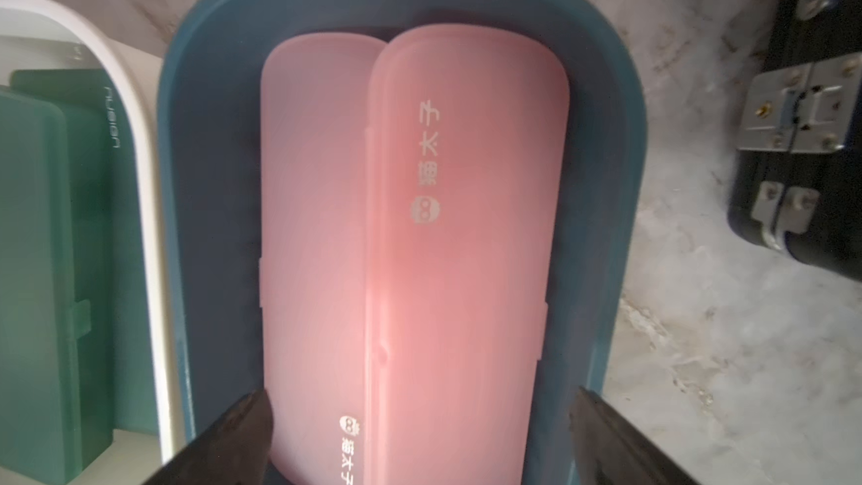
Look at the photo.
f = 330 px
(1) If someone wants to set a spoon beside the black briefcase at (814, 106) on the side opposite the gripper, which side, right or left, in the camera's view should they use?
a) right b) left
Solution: a
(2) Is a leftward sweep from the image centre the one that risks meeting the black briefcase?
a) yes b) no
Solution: b
